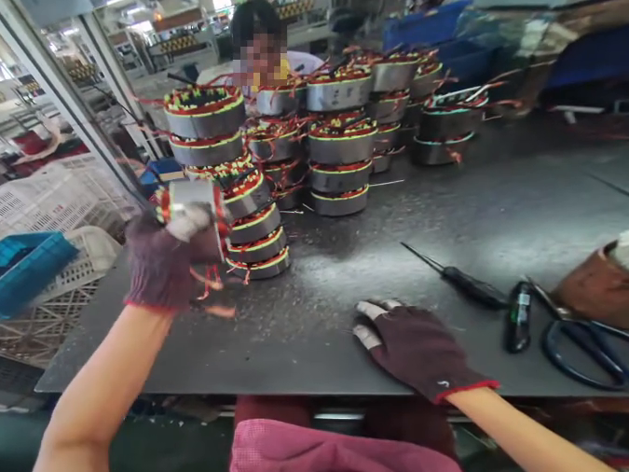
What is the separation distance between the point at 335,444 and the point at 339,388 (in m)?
0.28

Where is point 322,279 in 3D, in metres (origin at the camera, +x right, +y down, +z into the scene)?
(0.012, 0.100, 0.518)

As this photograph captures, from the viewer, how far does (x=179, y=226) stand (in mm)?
229

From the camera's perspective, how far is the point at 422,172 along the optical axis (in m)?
0.82

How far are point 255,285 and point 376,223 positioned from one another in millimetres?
305

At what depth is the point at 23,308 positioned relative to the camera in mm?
505

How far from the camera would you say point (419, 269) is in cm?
53.4

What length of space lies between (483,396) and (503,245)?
352 millimetres

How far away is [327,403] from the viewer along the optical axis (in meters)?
0.95

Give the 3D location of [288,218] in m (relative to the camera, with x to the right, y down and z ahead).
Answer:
(-0.065, -0.054, 0.712)

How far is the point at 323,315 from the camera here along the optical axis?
449mm

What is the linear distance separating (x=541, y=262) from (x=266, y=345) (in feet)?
1.47

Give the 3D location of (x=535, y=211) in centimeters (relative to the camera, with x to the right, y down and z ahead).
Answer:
(38.7, -5.2, 66.2)

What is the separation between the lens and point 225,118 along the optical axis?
17.10 inches

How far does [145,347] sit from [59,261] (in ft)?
1.92

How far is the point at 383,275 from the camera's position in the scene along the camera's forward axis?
0.52m

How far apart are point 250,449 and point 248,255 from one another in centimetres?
41.4

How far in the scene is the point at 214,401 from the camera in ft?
2.42
